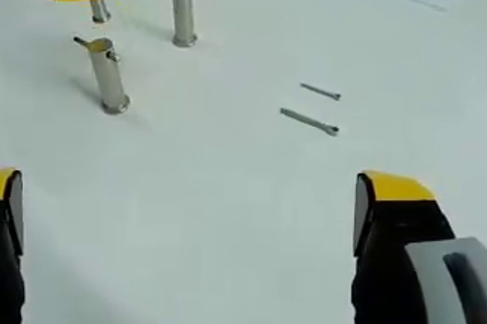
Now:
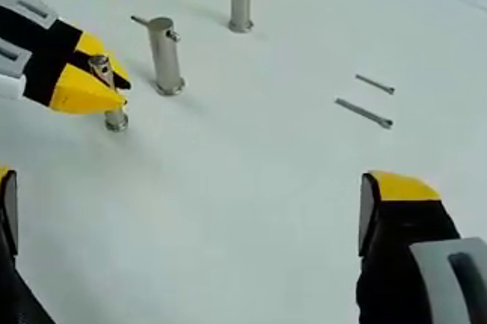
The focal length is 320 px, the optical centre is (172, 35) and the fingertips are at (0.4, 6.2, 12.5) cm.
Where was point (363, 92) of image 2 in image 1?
[308, 100]
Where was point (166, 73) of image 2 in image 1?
[110, 91]
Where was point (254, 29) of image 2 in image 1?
[198, 42]
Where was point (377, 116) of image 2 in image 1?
[323, 124]
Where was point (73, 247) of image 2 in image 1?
[34, 265]
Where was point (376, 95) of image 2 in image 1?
[321, 102]
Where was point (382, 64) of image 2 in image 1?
[330, 69]
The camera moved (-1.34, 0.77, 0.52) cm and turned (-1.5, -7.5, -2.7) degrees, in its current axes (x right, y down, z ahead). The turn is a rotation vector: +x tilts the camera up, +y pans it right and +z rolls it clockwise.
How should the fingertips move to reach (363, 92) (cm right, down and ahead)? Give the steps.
Match in image 1: (308, 100)
Lens distortion: too large to triangulate
Depth ~ 23.4 cm
Right of the camera ~ 16.2 cm
Down from the camera ~ 4.8 cm
Offset = (right, down, depth) - fingertips = (16.2, 4.8, 23.4) - (0.4, 6.2, 12.5) = (15.8, -1.4, 10.9) cm
Between the fingers? no
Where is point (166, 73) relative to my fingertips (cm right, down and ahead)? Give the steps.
Match in image 1: (110, 91)
Lens distortion: too large to triangulate
Depth ~ 25.1 cm
Right of the camera = (x - centre x) * depth / focal length = (166 - 172) * 25.1 / 320 = -0.5 cm
Down from the camera = (y - centre y) * depth / focal length = (73 - 35) * 25.1 / 320 = 3.0 cm
Offset = (right, down, depth) - fingertips = (-0.5, 3.0, 25.1) - (0.4, 6.2, 12.5) = (-0.9, -3.2, 12.6) cm
Between the fingers? no
